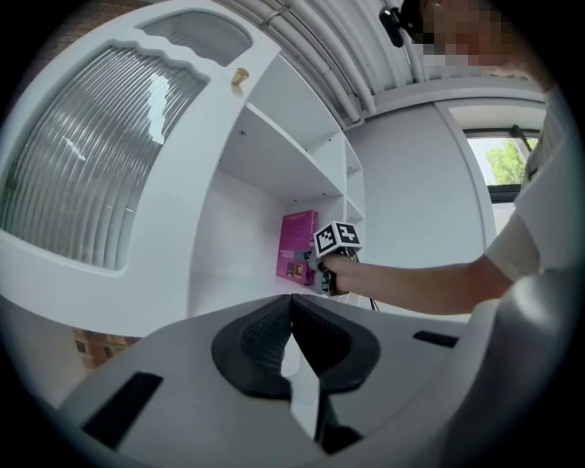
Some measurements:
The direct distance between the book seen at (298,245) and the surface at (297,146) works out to 29.8 cm.
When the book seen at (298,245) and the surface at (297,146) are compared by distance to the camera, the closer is the surface at (297,146).
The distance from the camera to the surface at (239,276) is 39.9 cm.
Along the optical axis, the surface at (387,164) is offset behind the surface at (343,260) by 56.7 cm.
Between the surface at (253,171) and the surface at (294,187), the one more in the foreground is the surface at (253,171).
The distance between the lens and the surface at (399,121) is 80.2 cm.
